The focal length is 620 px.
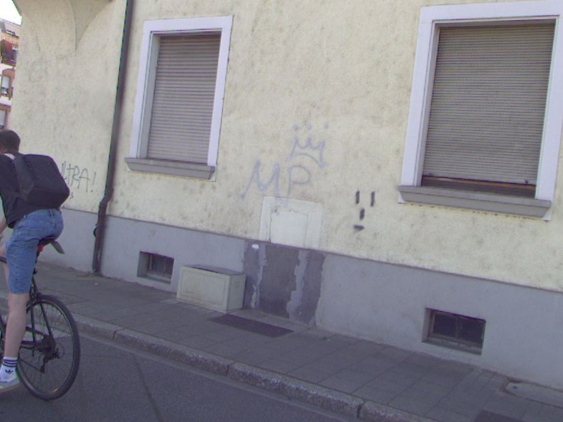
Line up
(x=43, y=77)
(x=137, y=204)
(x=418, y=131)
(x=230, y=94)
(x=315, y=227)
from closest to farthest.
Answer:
(x=418, y=131) < (x=315, y=227) < (x=230, y=94) < (x=137, y=204) < (x=43, y=77)

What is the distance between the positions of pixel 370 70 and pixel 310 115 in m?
0.88

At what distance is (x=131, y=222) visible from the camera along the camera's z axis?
869cm

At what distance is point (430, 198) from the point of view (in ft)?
21.8

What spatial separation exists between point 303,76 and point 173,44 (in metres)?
2.31

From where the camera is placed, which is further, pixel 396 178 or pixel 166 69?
pixel 166 69

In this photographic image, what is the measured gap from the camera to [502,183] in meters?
6.62

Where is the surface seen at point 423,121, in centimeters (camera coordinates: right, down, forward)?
(154, -94, 684)

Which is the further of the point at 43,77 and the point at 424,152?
the point at 43,77

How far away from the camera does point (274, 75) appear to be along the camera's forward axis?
7.71 metres

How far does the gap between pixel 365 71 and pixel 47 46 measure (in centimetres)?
544

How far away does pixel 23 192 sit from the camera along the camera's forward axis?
4142 mm

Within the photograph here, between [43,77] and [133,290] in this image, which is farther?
[43,77]

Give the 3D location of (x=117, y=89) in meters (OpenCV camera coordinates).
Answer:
(-2.39, -1.69, 8.92)

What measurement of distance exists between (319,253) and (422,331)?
56.1 inches

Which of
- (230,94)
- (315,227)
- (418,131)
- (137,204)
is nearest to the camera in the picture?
(418,131)

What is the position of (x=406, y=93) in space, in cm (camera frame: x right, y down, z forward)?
(138, -125, 693)

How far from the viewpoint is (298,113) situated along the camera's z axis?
7.55 metres

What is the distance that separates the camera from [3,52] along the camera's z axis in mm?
65737

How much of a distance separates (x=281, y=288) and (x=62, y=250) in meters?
3.59

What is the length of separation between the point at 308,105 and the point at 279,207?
48.7 inches

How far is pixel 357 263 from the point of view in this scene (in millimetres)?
7057

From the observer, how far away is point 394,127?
6971 millimetres
